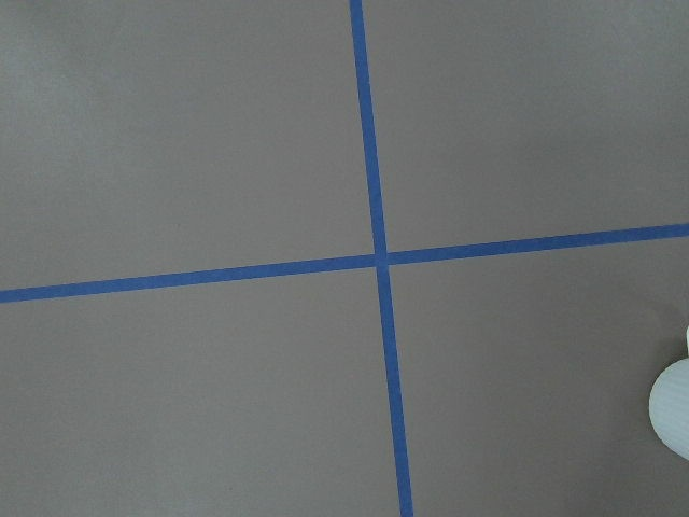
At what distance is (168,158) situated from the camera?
0.401 metres

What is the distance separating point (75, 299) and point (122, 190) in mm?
95

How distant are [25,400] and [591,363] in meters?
0.444

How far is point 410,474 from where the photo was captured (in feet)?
1.255

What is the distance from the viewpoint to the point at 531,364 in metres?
0.383

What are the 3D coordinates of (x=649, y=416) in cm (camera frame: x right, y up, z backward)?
(23.0, -11.7, -37.7)

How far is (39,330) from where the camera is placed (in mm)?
399

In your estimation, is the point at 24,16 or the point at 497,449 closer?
the point at 497,449

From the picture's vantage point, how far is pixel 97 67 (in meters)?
0.406

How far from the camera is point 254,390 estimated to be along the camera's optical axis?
39.0 centimetres

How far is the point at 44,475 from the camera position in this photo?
15.52 inches

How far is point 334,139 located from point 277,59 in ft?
0.261

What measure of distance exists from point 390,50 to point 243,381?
0.286 metres

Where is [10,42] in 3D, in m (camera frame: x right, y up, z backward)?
(-0.276, 0.181, -0.410)

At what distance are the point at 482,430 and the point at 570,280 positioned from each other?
0.133m

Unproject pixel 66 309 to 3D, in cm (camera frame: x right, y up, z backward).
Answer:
(-22.2, -3.8, -39.9)

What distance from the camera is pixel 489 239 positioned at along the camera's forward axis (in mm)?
388

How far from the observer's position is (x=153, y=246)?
398mm
